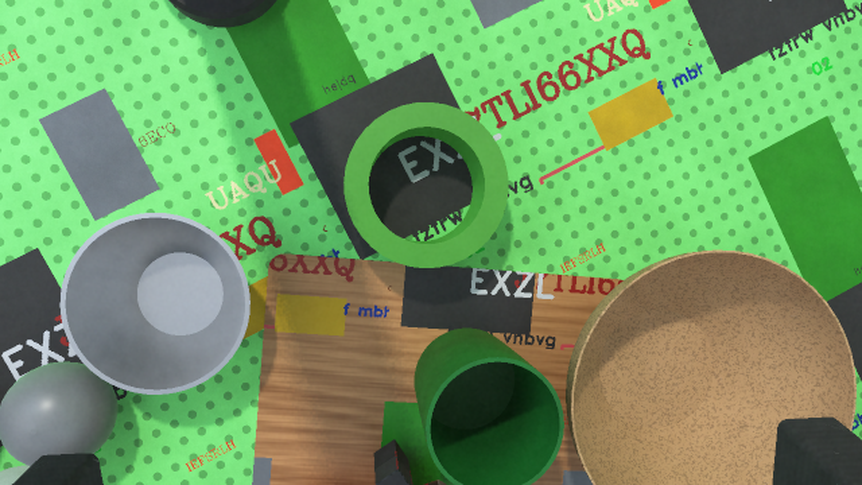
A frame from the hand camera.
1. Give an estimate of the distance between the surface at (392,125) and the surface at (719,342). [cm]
29.3 cm
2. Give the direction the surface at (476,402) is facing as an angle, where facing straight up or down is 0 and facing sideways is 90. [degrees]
0°
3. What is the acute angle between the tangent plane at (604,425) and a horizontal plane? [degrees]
47°
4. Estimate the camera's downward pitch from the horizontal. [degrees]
84°
